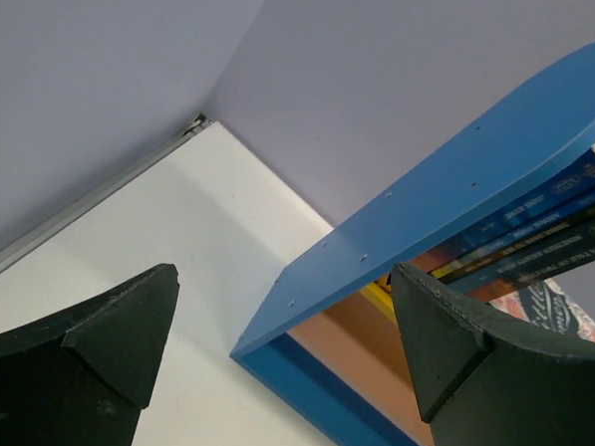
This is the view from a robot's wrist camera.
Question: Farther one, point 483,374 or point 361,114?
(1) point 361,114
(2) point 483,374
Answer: 1

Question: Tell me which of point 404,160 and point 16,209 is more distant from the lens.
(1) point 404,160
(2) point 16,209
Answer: 1

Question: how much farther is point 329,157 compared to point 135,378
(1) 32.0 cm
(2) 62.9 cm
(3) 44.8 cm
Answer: 2

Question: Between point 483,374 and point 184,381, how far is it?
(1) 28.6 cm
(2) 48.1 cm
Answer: 2

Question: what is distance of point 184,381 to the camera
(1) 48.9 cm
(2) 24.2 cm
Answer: 1

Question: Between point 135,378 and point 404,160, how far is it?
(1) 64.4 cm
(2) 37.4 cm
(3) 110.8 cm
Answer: 1

